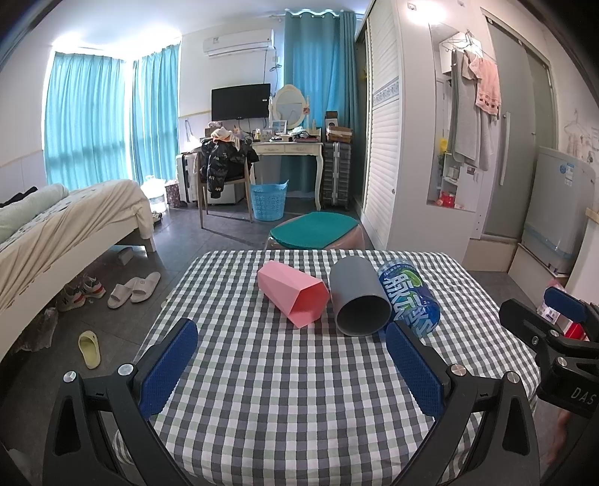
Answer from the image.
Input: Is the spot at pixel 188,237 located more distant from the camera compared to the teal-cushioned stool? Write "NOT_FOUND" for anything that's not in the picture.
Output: yep
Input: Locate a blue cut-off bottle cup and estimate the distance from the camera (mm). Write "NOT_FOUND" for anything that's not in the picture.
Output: 410,295, 256 mm
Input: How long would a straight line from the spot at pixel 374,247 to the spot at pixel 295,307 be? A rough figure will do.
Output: roughly 1445 mm
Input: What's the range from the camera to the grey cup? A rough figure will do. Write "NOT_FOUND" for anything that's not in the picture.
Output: About 257 mm from the camera.
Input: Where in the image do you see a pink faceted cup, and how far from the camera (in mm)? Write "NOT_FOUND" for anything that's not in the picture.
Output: 294,294, 270 mm
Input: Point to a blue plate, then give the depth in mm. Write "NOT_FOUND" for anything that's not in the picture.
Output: NOT_FOUND
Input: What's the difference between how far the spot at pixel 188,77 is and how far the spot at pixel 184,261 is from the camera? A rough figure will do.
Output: Roughly 696 mm farther from the camera.
